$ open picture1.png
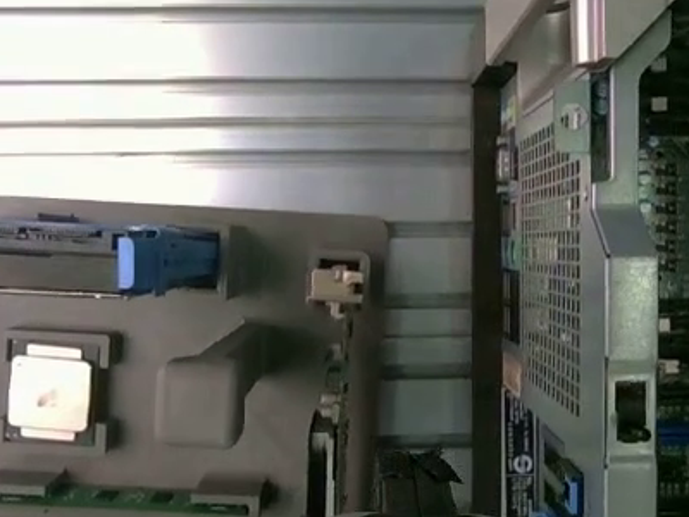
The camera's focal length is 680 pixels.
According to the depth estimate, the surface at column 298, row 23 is 14.9 in from the camera.
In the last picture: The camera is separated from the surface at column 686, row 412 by 14.0 in.
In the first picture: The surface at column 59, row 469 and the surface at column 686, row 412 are 13.5 in apart.
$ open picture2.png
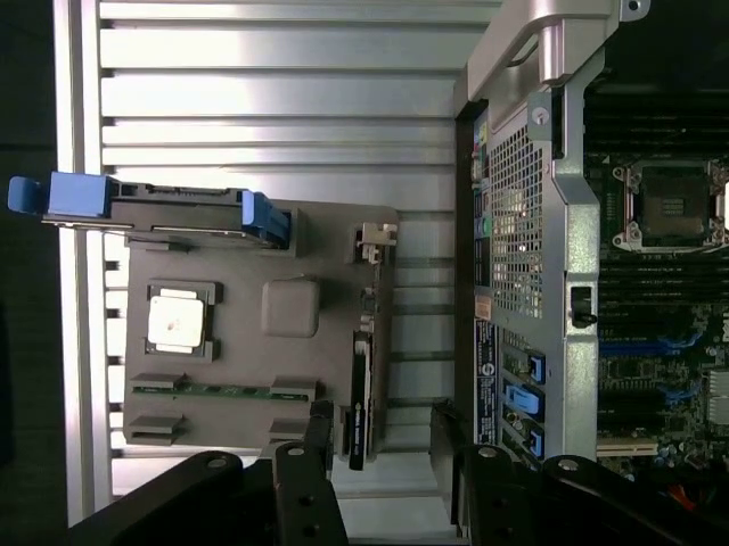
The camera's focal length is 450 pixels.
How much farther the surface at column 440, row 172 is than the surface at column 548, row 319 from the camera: 5.8 in.
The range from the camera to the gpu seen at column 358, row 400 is 11.9 in.
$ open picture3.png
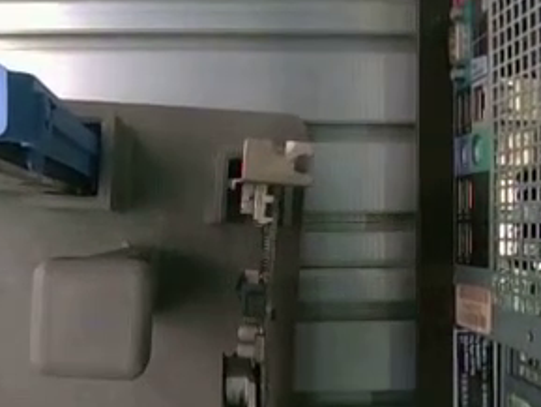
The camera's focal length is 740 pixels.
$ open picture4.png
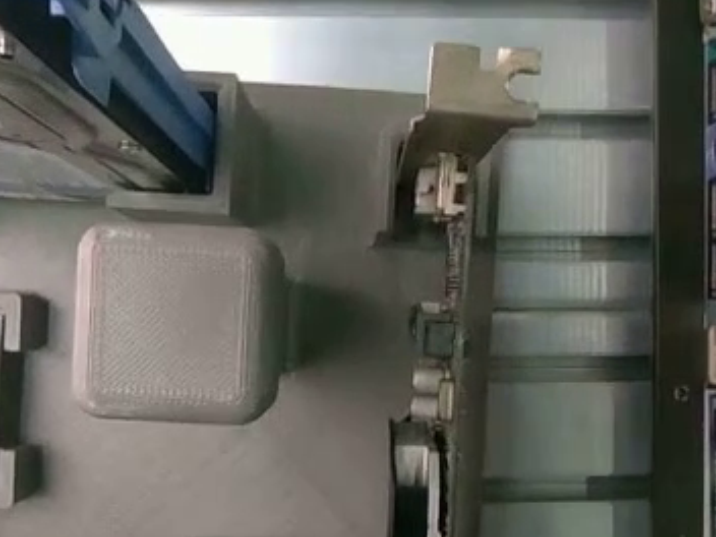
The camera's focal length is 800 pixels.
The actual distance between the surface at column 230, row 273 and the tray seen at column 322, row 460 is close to 5.9 in.
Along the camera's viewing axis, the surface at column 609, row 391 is 10.2 in out.
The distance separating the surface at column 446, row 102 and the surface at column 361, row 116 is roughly 4.9 in.
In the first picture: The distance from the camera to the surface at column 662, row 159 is 13.9 in.
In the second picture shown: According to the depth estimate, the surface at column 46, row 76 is 46.8 in from the camera.
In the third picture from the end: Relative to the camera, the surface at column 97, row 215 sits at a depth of 8.4 in.
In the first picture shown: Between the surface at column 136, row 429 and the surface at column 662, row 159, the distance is 12.6 in.
